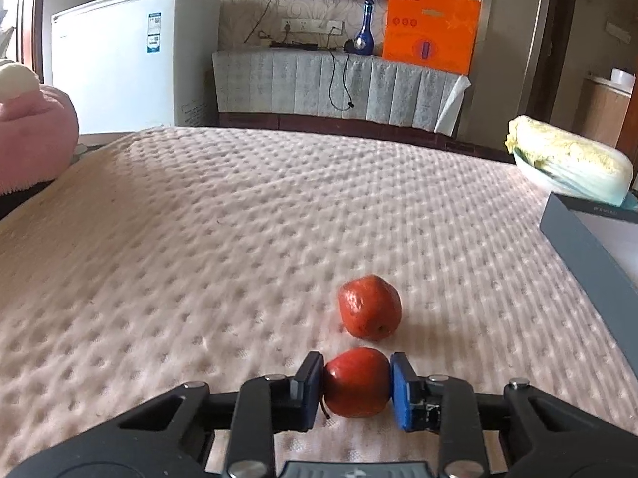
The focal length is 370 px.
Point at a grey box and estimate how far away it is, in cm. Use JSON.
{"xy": [574, 225], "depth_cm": 27.9}
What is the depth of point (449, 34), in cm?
135.3
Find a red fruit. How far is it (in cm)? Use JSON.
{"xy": [356, 380], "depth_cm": 13.4}
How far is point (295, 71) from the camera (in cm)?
151.9
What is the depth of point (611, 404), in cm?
17.3
